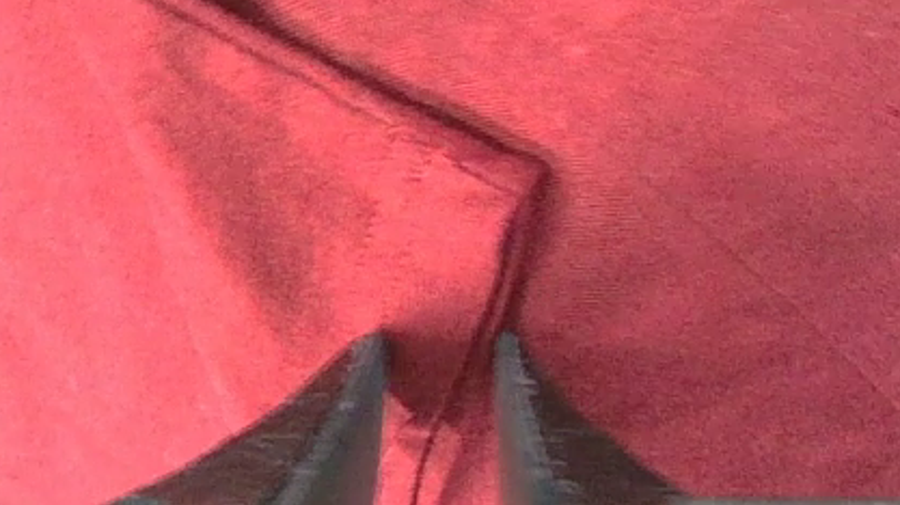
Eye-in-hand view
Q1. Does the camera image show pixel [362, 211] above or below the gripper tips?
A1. Above

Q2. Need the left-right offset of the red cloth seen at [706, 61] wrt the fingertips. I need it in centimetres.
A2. 3.6 cm to the right

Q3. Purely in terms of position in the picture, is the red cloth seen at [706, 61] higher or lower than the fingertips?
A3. Higher

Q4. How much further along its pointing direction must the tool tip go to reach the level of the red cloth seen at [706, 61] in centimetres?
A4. Approx. 0.6 cm

